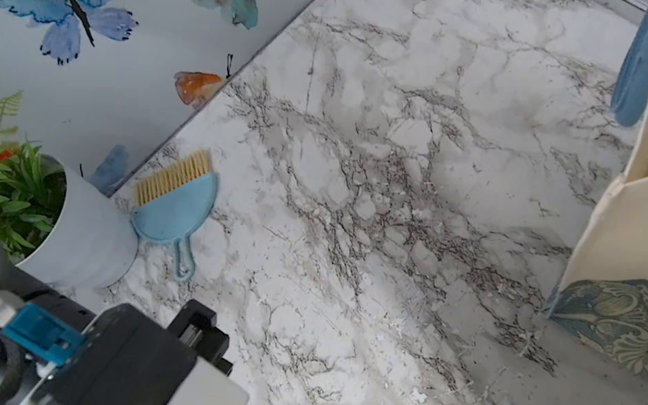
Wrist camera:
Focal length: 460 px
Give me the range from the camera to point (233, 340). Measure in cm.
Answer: It's 51.5cm away.
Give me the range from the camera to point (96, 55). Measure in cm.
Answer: It's 66.1cm away.
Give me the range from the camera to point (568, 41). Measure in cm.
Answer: It's 50.8cm away.
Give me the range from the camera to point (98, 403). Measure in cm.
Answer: It's 14.2cm away.
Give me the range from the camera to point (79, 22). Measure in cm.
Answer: It's 63.5cm away.
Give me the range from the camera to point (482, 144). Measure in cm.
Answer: It's 49.5cm away.
